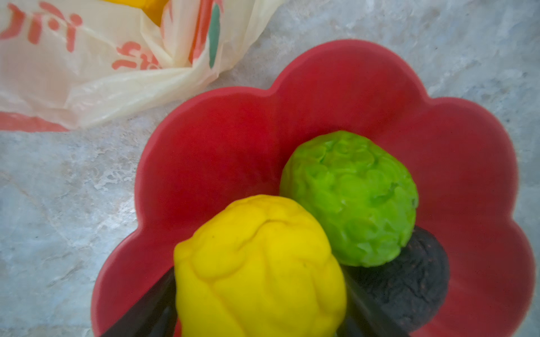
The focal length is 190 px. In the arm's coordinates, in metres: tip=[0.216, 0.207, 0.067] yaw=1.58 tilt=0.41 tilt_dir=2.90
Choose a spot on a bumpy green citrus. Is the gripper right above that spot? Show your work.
Bumpy green citrus: pixel (350, 198)
Going straight down, the gripper lands at: (253, 231)
Offset right in the picture ≈ 0.043 m
Offset up in the picture ≈ 0.038 m
Picture right, in the arm's axes = (cos(yaw), sin(yaw)) = (cos(1.58), sin(1.58)) = (-0.009, 1.000)
Picture up, in the arm's axes = (-sin(yaw), cos(yaw)) = (-1.000, -0.009)
Move = offset right × picture right + offset up × picture up = 0.043 × (-0.009, 1.000) + 0.038 × (-1.000, -0.009) = (-0.038, 0.043) m
New position = tip + move = (0.216, 0.207) + (-0.038, 0.043) = (0.178, 0.250) m
Distance to move = √((-0.038)² + 0.043²) = 0.057 m
Lined up (within 0.02 m)? 0.057 ≥ 0.02, so no
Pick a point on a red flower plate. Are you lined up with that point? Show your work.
Red flower plate: pixel (234, 145)
Going straight down, the gripper lands at: (253, 231)
Offset right in the picture ≈ -0.014 m
Offset up in the picture ≈ 0.062 m
Picture right, in the arm's axes = (cos(yaw), sin(yaw)) = (cos(1.58), sin(1.58)) = (-0.009, 1.000)
Picture up, in the arm's axes = (-sin(yaw), cos(yaw)) = (-1.000, -0.009)
Move = offset right × picture right + offset up × picture up = -0.014 × (-0.009, 1.000) + 0.062 × (-1.000, -0.009) = (-0.062, -0.015) m
New position = tip + move = (0.216, 0.207) + (-0.062, -0.015) = (0.154, 0.192) m
Distance to move = √((-0.062)² + (-0.015)²) = 0.064 m
Lined up (within 0.02 m)? 0.064 ≥ 0.02, so no
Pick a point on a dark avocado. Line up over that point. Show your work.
Dark avocado: pixel (409, 279)
Going straight down, the gripper lands at: (253, 231)
Offset right in the picture ≈ 0.089 m
Offset up in the picture ≈ -0.012 m
Picture right, in the arm's axes = (cos(yaw), sin(yaw)) = (cos(1.58), sin(1.58)) = (-0.009, 1.000)
Picture up, in the arm's axes = (-sin(yaw), cos(yaw)) = (-1.000, -0.009)
Move = offset right × picture right + offset up × picture up = 0.089 × (-0.009, 1.000) + (-0.012) × (-1.000, -0.009) = (0.011, 0.089) m
New position = tip + move = (0.216, 0.207) + (0.011, 0.089) = (0.227, 0.296) m
Distance to move = √(0.011² + 0.089²) = 0.090 m
Lined up before the move (within 0.02 m)? 0.090 ≥ 0.02, so no
